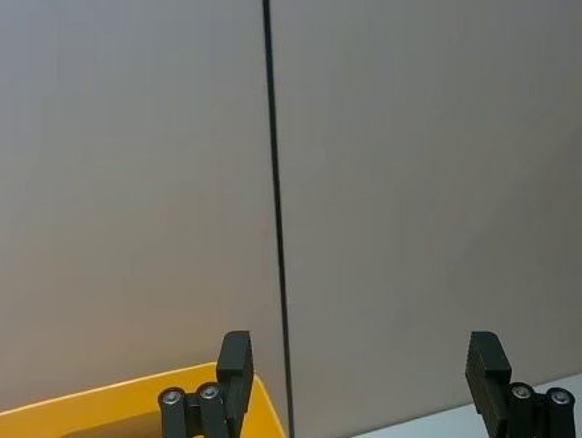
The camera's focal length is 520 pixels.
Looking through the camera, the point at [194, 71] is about 10.9 in away.
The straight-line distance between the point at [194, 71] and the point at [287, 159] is 2.8 in.
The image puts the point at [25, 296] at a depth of 12.3 in.
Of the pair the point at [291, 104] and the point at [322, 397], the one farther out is the point at [322, 397].
